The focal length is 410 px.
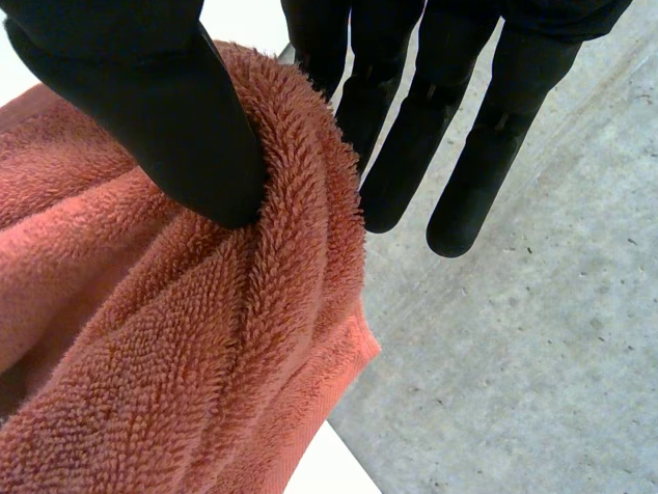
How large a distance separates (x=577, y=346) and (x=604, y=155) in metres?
0.273

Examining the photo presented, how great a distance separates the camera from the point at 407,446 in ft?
2.081

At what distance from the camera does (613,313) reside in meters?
0.546

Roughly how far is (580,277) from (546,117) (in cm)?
24.9

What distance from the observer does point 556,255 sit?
58.7 cm

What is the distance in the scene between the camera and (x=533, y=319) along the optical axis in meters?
0.587

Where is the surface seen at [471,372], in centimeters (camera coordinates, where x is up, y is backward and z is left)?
(-18.6, -61.1, -21.3)

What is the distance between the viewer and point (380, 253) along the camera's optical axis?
0.709 m

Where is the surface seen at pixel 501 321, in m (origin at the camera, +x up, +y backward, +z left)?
(-0.109, -0.605, -0.255)

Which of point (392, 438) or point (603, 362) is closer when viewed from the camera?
point (603, 362)

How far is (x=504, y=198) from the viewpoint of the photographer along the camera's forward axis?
0.633 meters

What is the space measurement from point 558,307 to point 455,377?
179 millimetres

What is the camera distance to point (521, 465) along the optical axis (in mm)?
562

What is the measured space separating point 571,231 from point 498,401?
26.4 cm

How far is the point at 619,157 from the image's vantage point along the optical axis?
1.882 feet

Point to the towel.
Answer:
(204, 352)

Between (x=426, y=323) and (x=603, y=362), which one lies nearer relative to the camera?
(x=603, y=362)

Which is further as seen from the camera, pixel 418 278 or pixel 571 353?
pixel 418 278
